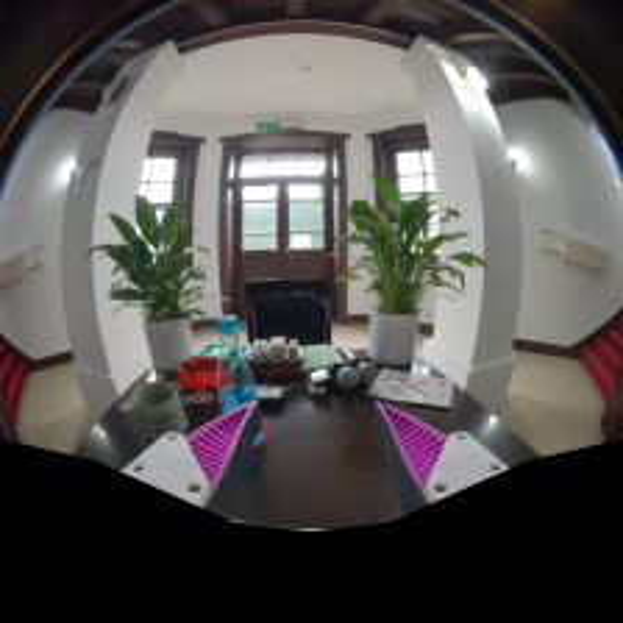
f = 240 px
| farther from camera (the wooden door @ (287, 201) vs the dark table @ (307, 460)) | The wooden door |
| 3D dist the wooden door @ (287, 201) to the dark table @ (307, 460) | 3846 millimetres |
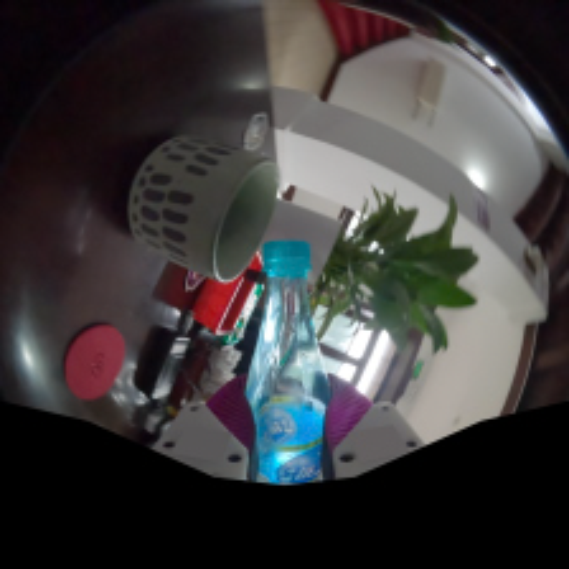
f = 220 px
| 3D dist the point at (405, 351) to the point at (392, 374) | 468 millimetres |
